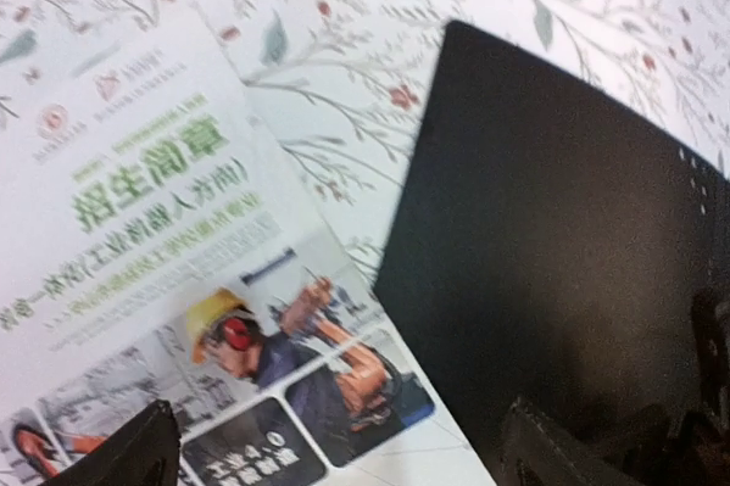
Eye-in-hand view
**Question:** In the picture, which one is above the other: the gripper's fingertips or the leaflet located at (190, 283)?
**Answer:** The leaflet located at (190, 283).

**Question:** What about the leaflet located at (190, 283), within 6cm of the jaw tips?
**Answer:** No.

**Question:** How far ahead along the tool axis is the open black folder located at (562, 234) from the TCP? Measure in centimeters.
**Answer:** 11cm.

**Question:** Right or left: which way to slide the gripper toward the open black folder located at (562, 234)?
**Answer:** Right.

